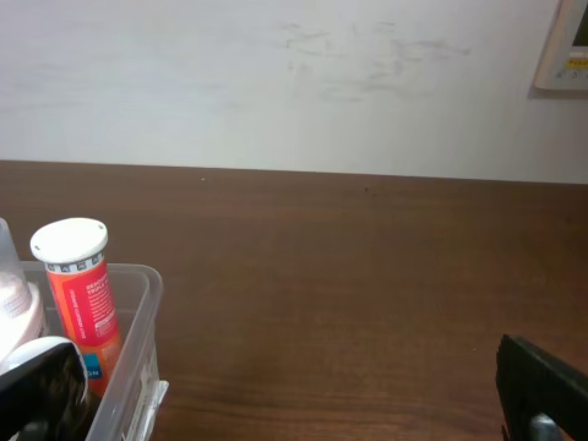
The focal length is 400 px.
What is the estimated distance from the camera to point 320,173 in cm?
63.6

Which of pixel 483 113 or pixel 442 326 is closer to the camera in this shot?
pixel 442 326

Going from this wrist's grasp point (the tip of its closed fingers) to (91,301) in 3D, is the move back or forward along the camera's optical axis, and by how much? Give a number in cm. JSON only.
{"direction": "forward", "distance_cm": 10.0}

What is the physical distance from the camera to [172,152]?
2.051ft

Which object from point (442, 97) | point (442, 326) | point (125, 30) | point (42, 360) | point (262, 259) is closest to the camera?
point (42, 360)

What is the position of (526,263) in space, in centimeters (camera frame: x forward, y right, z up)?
(44.3, 25.1, -4.7)

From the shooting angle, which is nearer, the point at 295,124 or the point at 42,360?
the point at 42,360

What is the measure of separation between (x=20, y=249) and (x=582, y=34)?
2.438 ft

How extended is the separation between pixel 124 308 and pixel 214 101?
42.4 centimetres

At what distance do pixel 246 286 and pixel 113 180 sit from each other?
1.032ft

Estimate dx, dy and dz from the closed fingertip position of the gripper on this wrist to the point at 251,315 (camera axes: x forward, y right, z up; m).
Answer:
(0.253, -0.032, -0.049)

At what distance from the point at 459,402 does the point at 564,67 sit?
505 millimetres

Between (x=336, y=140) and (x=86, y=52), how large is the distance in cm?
38.9

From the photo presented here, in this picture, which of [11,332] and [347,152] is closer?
[11,332]

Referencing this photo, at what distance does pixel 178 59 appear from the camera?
56.1 cm

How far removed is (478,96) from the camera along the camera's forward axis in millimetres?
592

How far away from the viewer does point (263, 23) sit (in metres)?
0.543

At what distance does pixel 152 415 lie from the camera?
0.238 metres

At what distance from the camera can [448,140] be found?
0.623 m

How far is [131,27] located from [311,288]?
442mm

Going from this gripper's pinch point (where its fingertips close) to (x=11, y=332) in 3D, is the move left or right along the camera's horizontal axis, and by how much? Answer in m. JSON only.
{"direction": "left", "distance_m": 0.130}

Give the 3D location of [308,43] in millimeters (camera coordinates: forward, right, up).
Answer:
(557, 19, 248)

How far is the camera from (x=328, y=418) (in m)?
0.268

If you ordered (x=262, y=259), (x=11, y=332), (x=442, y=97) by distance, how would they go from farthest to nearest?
(x=442, y=97), (x=262, y=259), (x=11, y=332)

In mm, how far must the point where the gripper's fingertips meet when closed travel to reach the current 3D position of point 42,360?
49

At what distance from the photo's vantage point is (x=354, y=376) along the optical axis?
298mm

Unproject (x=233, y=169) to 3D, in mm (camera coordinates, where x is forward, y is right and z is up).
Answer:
(628, -97, 81)
